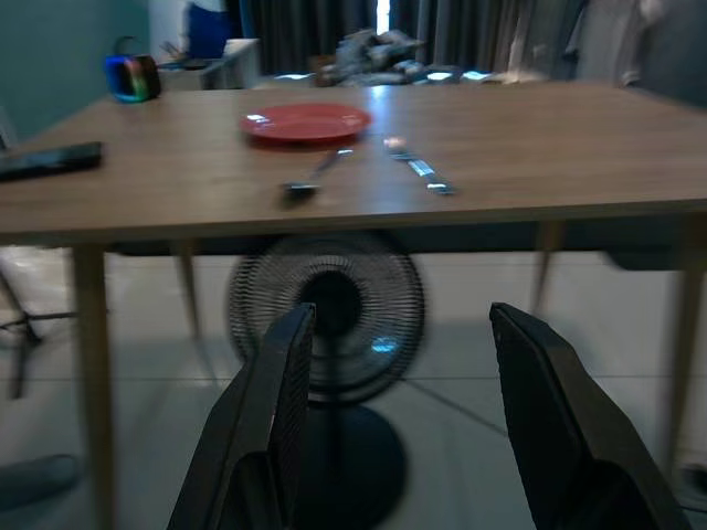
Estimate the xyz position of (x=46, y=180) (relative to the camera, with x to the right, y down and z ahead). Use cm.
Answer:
(-35.8, -8.7, 53.0)

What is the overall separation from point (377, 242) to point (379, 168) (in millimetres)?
158

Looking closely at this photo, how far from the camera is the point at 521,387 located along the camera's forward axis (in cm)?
8.5

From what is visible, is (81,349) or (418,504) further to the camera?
(418,504)

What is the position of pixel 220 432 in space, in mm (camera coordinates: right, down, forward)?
(-20, 27, 68)

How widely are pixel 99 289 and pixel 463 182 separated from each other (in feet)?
1.51

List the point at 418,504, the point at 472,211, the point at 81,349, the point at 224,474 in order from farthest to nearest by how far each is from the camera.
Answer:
the point at 418,504 > the point at 81,349 > the point at 472,211 > the point at 224,474

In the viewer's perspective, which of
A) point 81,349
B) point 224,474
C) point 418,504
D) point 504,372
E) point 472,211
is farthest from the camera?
point 418,504

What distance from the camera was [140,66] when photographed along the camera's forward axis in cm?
85.7

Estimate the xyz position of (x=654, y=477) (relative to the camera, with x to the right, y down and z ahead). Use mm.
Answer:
(42, 31, 63)

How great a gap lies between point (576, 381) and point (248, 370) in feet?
0.18

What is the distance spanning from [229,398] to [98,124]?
0.83 m

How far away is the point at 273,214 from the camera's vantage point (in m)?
0.44

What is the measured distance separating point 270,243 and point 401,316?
0.22 metres

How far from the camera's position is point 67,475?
877 mm

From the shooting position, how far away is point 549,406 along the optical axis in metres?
0.07

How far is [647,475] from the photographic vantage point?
2.47 inches

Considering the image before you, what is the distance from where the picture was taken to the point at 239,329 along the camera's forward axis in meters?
0.67

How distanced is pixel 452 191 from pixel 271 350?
41.5 centimetres

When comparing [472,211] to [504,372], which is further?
[472,211]

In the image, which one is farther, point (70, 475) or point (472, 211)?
point (70, 475)

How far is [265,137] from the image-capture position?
2.102 ft

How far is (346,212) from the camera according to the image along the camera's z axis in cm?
44.1
